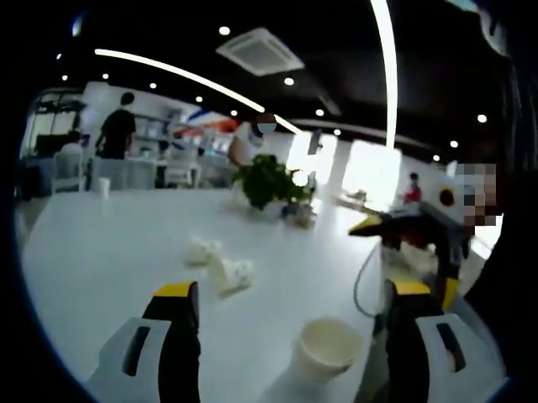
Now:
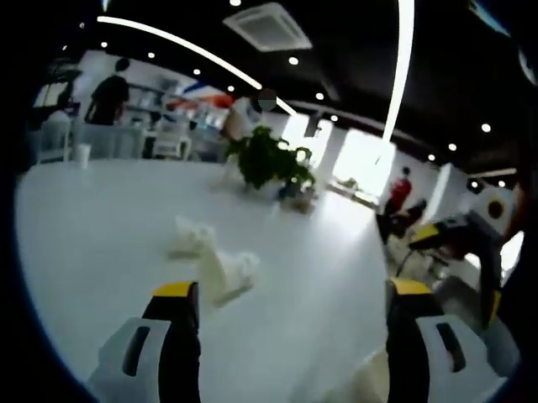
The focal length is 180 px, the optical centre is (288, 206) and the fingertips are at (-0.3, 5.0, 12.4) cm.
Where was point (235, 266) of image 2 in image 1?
[233, 269]
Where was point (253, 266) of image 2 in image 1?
[248, 268]
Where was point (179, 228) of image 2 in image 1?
[192, 244]
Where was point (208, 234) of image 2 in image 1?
[216, 247]
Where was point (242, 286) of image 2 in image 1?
[240, 285]
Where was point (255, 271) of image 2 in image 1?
[251, 273]
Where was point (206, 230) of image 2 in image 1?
[214, 244]
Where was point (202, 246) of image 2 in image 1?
[210, 258]
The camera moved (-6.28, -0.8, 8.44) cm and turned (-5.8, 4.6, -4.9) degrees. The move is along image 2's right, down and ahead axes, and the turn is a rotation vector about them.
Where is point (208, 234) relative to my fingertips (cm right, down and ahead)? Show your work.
Same point in image 1: (216, 247)
Lens distortion: too large to triangulate
Depth ≈ 28.9 cm
Right of the camera ≈ -13.9 cm
Down from the camera ≈ 4.9 cm
From the fingertips = (right, down, depth) - fingertips = (-13.9, 4.9, 28.9) - (-0.3, 5.0, 12.4) = (-13.6, -0.1, 16.5) cm
Between the fingers? no
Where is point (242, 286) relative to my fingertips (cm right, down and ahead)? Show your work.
Same point in image 1: (240, 285)
Lens distortion: small
With the camera's turn undone = (240, 285) rotated by (5.8, -4.6, 4.9) degrees = (220, 261)
Shift in y = 261 - 286 = -25 px
Pixels from centre = 261 - 206 = 55 px
Depth = (focal length · move down - pixels from centre · move ahead) / shift = (180 · (-0.8) - 55 · 8.44) / (-25) = (-144 - 464.2) / (-25) = -608.2 / (-25) = 24.3 cm
Right of the camera ≈ -6.9 cm
Down from the camera ≈ 11.9 cm
From the fingertips = (right, down, depth) - fingertips = (-6.9, 11.9, 24.3) - (-0.3, 5.0, 12.4) = (-6.6, 6.9, 11.9) cm
Between the fingers? no
